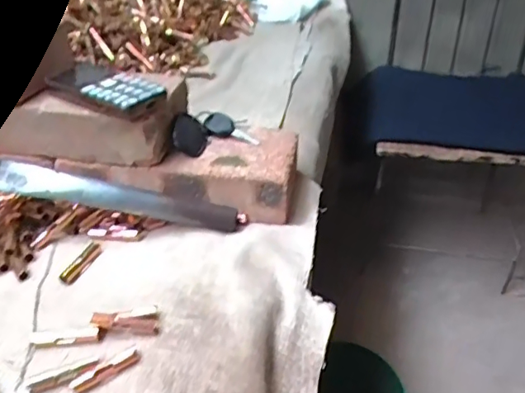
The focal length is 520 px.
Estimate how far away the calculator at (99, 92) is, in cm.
47.6
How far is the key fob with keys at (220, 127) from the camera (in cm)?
52.3
